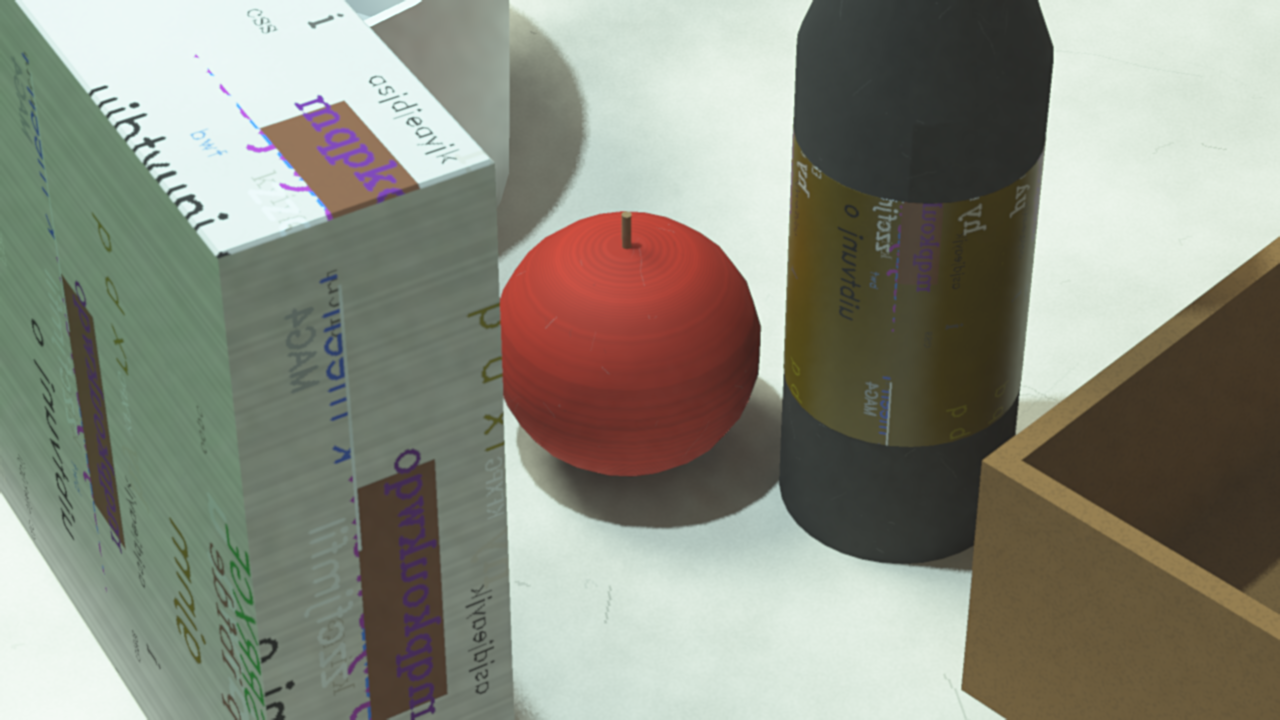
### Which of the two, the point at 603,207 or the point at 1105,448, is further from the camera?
point at 603,207

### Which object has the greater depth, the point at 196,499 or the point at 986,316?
point at 986,316

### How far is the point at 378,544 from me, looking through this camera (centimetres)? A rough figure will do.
66

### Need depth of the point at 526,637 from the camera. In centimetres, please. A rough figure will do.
80

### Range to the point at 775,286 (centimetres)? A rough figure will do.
90

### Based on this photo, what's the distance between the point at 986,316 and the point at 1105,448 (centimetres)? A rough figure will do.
4

